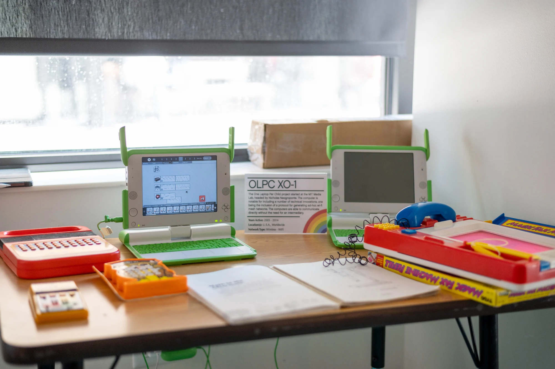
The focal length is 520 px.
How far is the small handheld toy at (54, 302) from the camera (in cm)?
89.9
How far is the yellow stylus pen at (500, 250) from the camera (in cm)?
101.4
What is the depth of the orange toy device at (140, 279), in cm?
102.0
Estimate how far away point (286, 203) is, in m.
1.542
